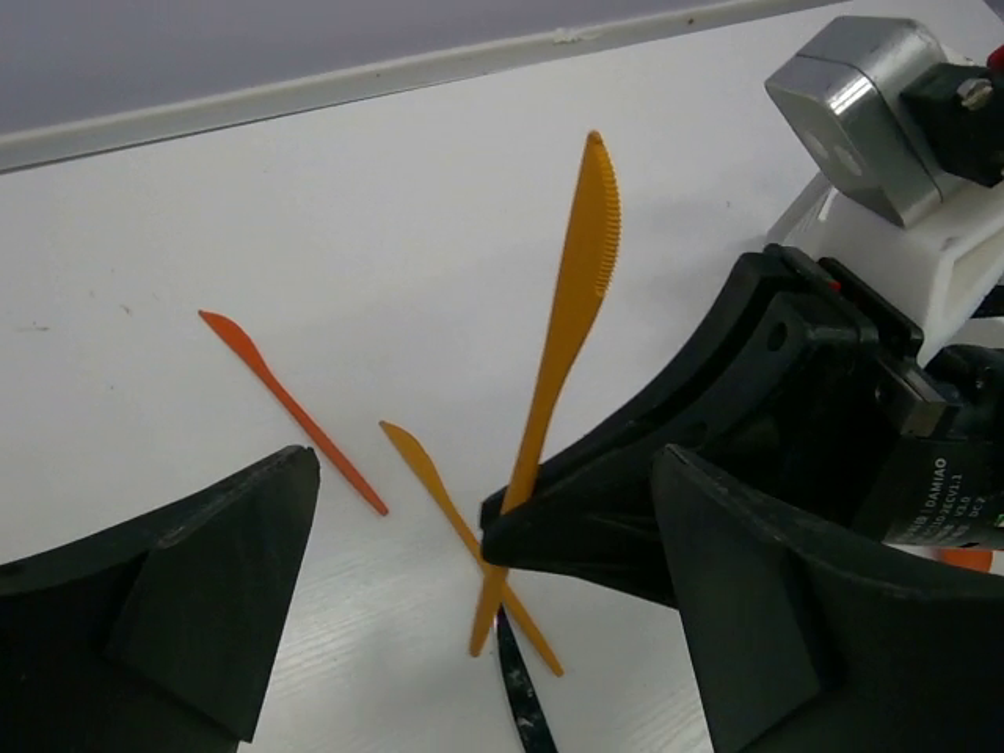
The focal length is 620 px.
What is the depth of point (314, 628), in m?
0.349
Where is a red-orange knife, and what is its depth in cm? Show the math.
Pixel: (291, 411)
Edge pixels: (212, 312), (387, 508)
Apparent size = √((387 - 212)² + (508 - 312)²) = 263 px
Physical size ≈ 17.9 cm
Depth = focal length × physical size / apparent size = 620 × 17.9 / 263 = 42.2 cm
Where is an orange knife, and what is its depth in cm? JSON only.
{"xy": [461, 524], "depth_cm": 38.0}
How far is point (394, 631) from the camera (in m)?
0.354
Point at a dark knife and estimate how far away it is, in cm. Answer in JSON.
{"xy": [526, 708], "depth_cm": 34.7}
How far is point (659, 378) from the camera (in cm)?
20.1
